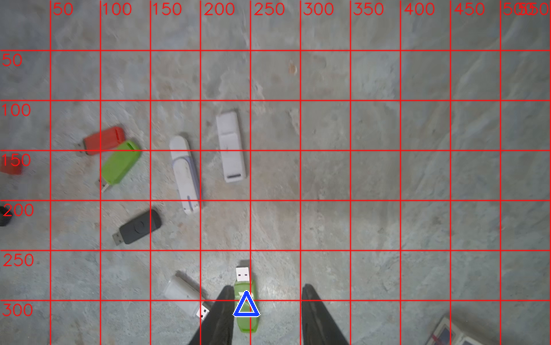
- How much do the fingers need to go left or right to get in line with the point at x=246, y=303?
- 2.1 cm to the left
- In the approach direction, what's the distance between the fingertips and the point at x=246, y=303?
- 5.1 cm
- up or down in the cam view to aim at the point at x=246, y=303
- Down
